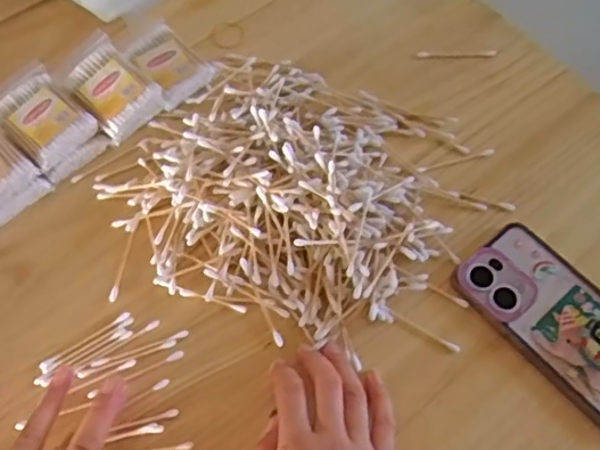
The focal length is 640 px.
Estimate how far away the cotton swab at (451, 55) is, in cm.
58.2
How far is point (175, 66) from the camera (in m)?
0.546
